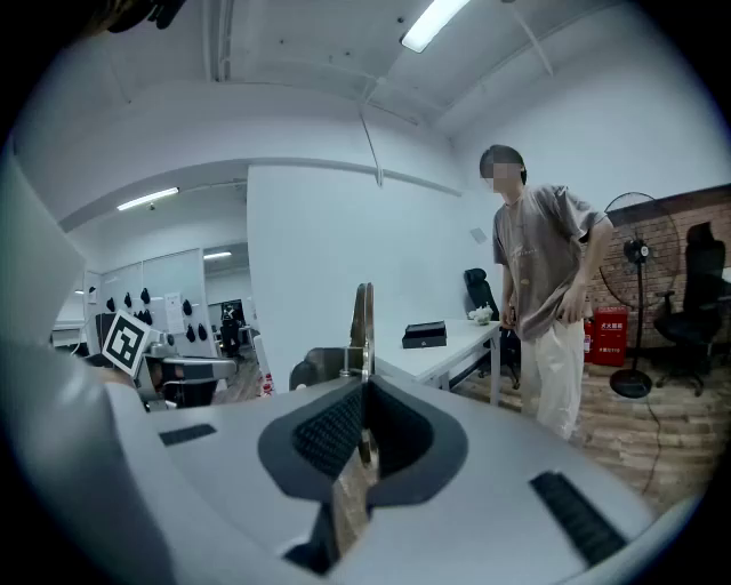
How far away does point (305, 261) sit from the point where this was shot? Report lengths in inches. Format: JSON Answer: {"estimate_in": 42.6}
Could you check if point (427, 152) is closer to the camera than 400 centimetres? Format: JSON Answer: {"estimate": true}
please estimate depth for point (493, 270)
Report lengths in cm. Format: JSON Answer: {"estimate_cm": 194.4}
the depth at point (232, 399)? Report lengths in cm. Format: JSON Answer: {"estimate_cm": 179.2}
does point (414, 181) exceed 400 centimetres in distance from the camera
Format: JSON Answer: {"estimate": false}
